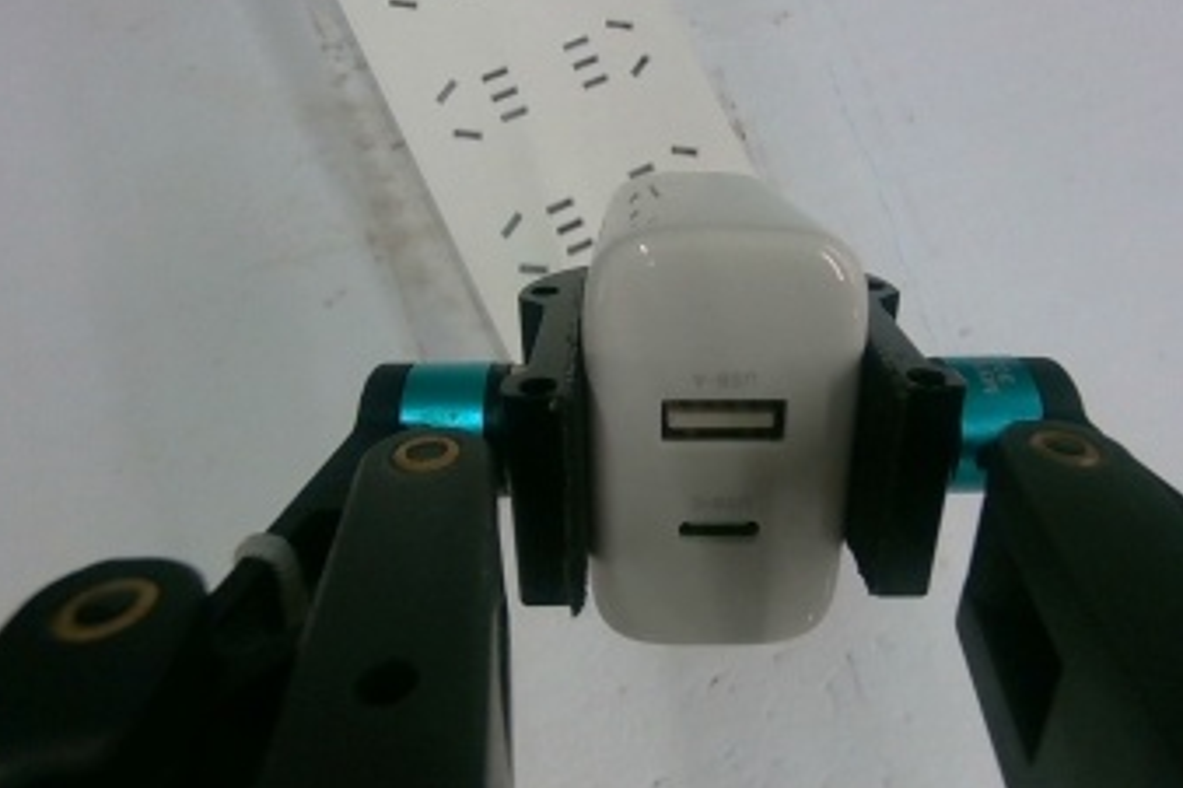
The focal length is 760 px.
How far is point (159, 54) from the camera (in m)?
0.230
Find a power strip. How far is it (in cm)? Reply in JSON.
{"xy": [540, 75], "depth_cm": 21.5}
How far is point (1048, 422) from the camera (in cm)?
7.6
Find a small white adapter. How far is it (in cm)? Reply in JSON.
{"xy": [726, 288], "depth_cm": 8.7}
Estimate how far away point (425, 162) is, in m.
0.207
